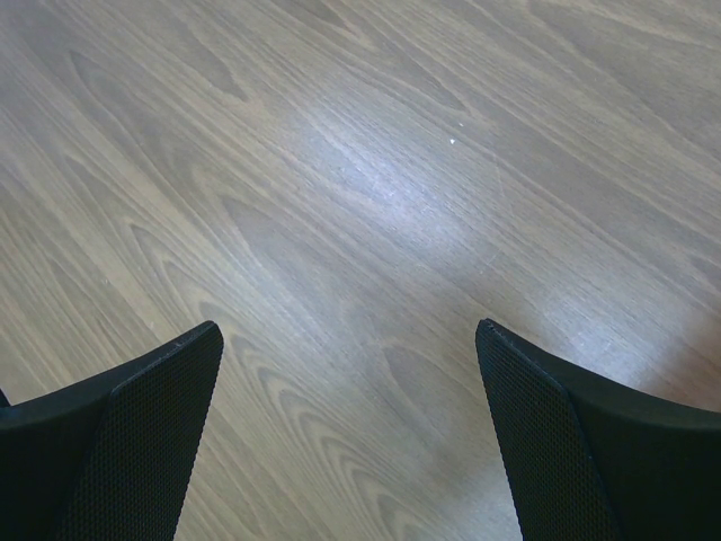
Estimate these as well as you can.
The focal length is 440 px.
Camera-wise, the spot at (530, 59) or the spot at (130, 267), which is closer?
the spot at (530, 59)

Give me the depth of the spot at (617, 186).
235 millimeters

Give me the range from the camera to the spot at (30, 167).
380 millimeters

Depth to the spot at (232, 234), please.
308 millimeters

